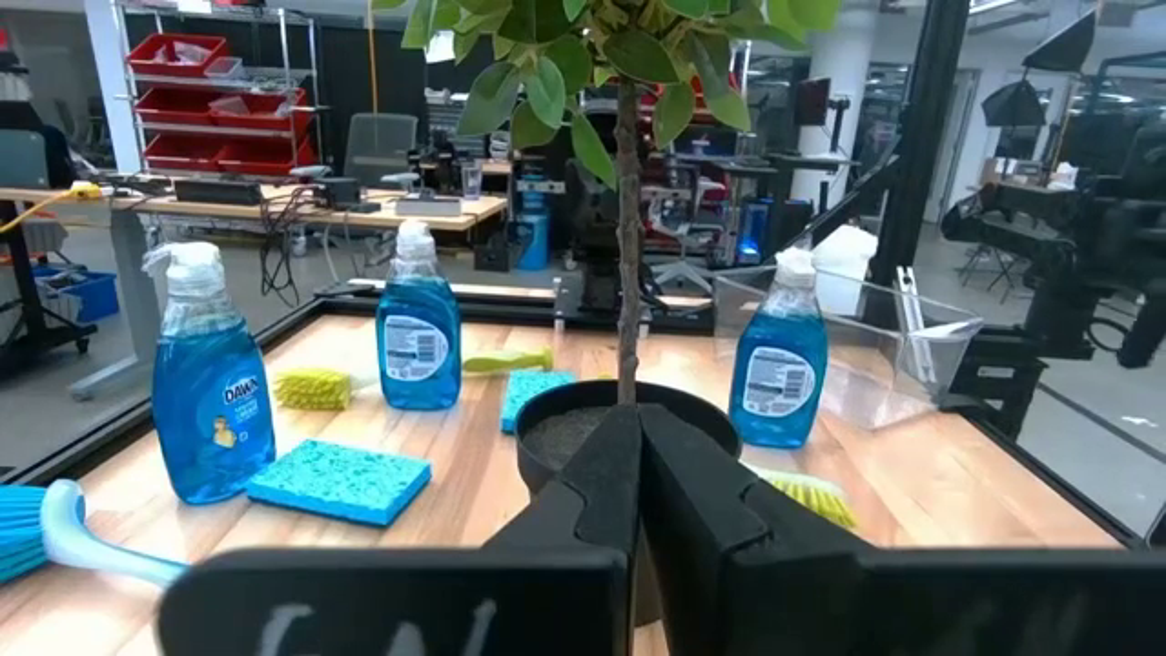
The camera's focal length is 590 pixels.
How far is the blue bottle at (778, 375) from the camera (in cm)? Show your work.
Real span ≈ 16.5 cm
Endpoints: (770, 445), (795, 248)
Span in pixels = √((795 − 770)² + (445 − 248)²) = 199 px
Distance = focal length × real span ÷ span in pixels = 590 × 16.5 ÷ 199 = 48.9 cm
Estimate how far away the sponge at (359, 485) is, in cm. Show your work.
Real span ≈ 10.7 cm
Endpoints: (265, 468), (415, 495)
Span in pixels = √((415 − 265)² + (495 − 468)²) = 152 px
Distance = focal length × real span ÷ span in pixels = 590 × 10.7 ÷ 152 = 41.5 cm
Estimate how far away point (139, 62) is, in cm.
429.9
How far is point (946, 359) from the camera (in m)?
0.548
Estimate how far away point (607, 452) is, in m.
0.083
